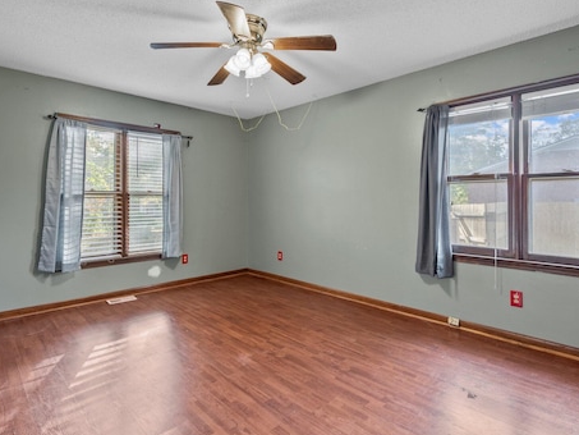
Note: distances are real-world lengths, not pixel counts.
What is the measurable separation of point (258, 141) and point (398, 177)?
2562mm

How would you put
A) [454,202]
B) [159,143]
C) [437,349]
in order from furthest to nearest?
[159,143]
[454,202]
[437,349]

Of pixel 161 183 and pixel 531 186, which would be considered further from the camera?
pixel 161 183

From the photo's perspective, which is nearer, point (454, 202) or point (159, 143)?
point (454, 202)

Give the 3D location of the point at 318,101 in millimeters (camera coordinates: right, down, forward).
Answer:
(402, -1579, 4520)

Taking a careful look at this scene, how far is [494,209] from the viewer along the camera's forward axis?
3063mm

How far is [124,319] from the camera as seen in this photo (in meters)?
3.49

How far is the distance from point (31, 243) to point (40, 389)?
2004 millimetres

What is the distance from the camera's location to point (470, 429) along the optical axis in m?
1.85

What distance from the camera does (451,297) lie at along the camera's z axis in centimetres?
331

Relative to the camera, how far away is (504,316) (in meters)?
2.99

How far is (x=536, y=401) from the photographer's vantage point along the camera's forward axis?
210 cm

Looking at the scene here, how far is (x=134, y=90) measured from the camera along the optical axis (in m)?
4.06

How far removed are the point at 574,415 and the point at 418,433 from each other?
97 centimetres

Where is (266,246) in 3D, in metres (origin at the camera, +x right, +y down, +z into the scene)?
(-0.36, 0.44, 5.38)

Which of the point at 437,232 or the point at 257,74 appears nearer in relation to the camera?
the point at 257,74

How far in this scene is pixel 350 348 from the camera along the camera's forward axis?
283 centimetres

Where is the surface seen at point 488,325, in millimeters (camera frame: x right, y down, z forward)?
(1801, 967, 3075)

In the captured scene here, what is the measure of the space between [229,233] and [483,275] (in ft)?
11.8

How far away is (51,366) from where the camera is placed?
251cm

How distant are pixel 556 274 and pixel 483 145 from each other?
1.24 m

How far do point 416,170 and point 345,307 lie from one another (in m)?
1.72

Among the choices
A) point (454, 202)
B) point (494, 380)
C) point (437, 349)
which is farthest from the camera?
point (454, 202)
